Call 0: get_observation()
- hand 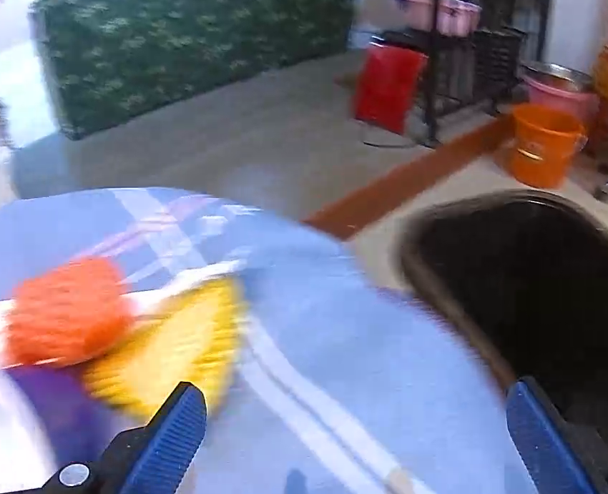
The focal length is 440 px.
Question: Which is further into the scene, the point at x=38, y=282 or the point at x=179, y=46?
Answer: point at x=179, y=46

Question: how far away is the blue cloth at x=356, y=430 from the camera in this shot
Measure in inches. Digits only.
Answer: 7.2

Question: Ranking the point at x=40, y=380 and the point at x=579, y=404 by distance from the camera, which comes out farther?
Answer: point at x=579, y=404

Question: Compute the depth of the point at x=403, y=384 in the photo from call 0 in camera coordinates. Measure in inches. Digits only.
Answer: 7.9

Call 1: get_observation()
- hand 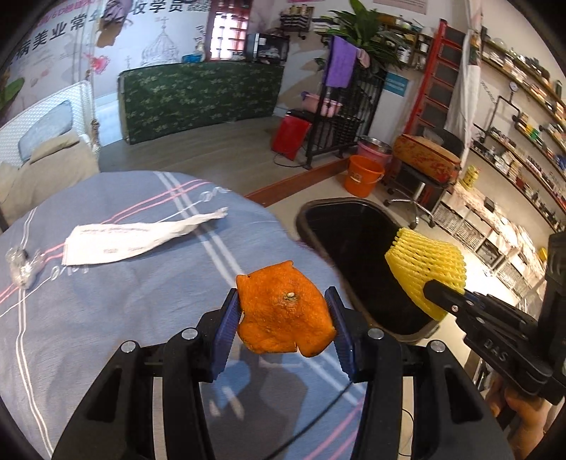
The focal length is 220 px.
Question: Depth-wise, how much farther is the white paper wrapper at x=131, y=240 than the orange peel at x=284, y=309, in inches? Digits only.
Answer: 4.7

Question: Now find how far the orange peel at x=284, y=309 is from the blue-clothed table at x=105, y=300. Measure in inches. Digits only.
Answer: 7.9

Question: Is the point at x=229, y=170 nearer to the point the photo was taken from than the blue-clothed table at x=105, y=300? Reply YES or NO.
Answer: NO

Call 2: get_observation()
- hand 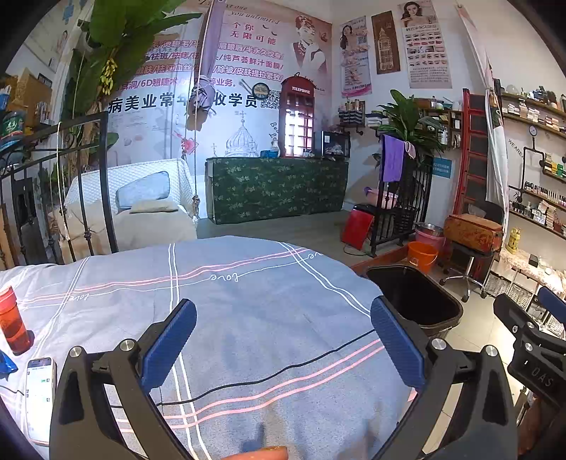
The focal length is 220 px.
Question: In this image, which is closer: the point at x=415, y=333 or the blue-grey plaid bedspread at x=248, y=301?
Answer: point at x=415, y=333

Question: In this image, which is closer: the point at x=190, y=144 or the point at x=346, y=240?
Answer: point at x=346, y=240

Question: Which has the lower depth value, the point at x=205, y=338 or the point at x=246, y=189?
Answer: point at x=205, y=338

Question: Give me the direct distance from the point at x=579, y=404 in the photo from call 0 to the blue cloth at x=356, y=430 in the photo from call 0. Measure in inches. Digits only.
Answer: 14.2

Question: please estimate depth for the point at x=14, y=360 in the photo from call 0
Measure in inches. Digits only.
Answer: 7.3

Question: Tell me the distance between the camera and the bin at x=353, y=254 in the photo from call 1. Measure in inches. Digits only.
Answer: 19.8

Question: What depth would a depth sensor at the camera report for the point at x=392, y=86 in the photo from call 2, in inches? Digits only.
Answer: 79.7

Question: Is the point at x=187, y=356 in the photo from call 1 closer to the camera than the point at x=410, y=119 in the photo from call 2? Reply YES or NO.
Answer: YES

